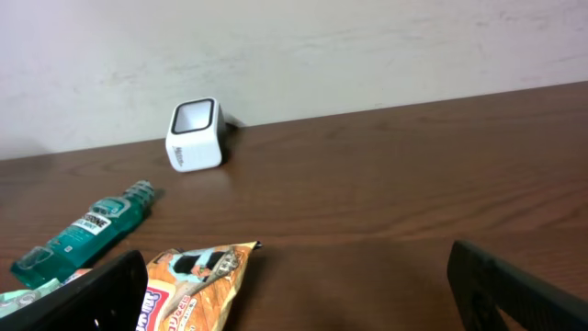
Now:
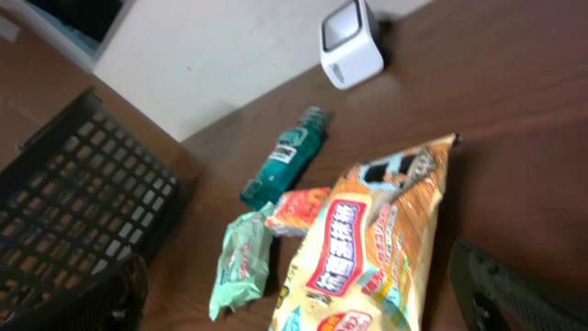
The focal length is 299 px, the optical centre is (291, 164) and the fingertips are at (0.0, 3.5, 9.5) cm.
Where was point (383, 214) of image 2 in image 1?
[182, 306]
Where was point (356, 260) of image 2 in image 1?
out of view
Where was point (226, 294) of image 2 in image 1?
out of view
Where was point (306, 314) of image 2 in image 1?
out of view
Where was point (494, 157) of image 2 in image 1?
[282, 264]
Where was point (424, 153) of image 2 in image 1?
[230, 252]
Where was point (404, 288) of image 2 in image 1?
out of view
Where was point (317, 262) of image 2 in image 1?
out of view
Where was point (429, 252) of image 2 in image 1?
out of view
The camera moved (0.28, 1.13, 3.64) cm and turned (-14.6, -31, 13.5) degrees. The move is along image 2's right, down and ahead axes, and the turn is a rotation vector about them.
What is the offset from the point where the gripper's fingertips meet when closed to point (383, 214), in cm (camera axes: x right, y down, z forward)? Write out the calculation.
Same point in image 1: (182, 306)
Lens distortion: small
With the camera's turn undone = (182, 306) rotated by (14.6, 31, -13.5) degrees = (374, 219)
Parallax in x = 374 - 383 = -9 px, too small to triangulate
Depth by eye: about 21.8 cm
Right of the camera = (x - centre x) * depth / focal length = (383 - 291) * 21.8 / 299 = 6.7 cm
Down from the camera = (y - centre y) * depth / focal length = (214 - 164) * 21.8 / 299 = 3.6 cm
From the fingertips = (right, down, depth) - fingertips = (6.7, 3.6, 21.8) - (0.0, 3.5, 9.5) = (6.7, 0.1, 12.3) cm
If I closed now, would that point be between the fingertips? no
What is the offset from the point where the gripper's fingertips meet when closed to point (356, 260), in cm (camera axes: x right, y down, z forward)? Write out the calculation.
Same point in image 1: out of view, so can't triangulate
Depth by eye: about 23.8 cm
Right of the camera = (x - centre x) * depth / focal length = (356 - 291) * 23.8 / 299 = 5.2 cm
Down from the camera = (y - centre y) * depth / focal length = (260 - 164) * 23.8 / 299 = 7.6 cm
From the fingertips = (right, down, depth) - fingertips = (5.2, 7.6, 23.8) - (0.0, 3.5, 9.5) = (5.2, 4.1, 14.3) cm
If I closed now, would that point be between the fingertips? no
